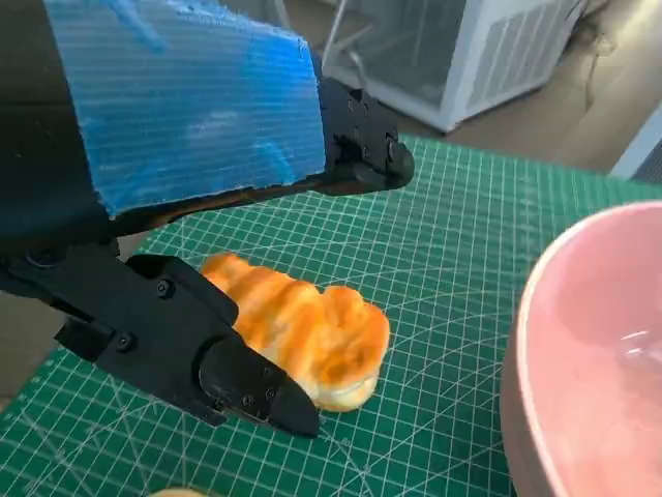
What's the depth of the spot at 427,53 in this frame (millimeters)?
That's 1362 millimeters.
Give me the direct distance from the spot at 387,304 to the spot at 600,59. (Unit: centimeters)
Around 210.6 centimeters.
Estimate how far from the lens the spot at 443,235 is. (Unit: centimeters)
28.8 centimeters, roughly.
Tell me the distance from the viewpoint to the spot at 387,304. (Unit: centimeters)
Close to 25.0 centimeters.
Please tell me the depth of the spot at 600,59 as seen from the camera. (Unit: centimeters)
Approximately 177.2 centimeters.
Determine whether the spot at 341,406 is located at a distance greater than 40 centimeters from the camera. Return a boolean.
False
